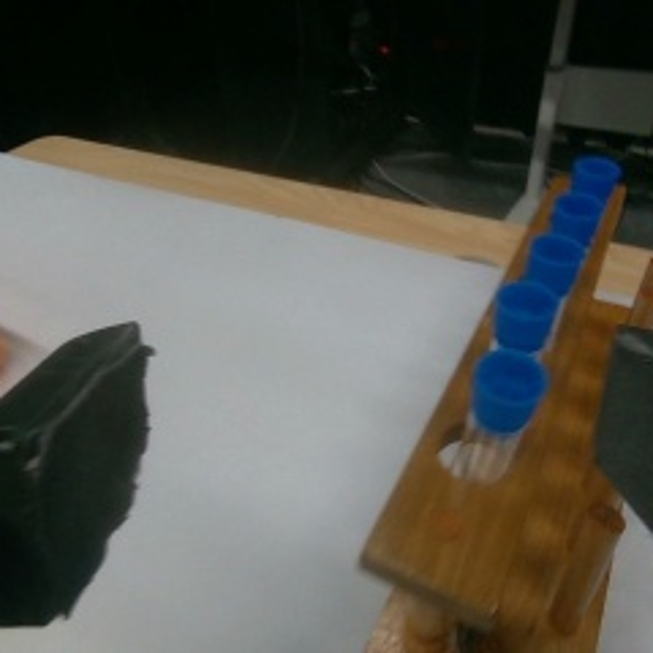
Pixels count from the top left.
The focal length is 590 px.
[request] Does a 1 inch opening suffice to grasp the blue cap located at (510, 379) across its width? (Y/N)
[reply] Y.
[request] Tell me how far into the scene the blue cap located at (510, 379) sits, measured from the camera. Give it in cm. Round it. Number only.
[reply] 14
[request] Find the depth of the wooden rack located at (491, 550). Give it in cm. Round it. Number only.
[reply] 15
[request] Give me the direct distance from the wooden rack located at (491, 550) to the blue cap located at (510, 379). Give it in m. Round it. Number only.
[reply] 0.04
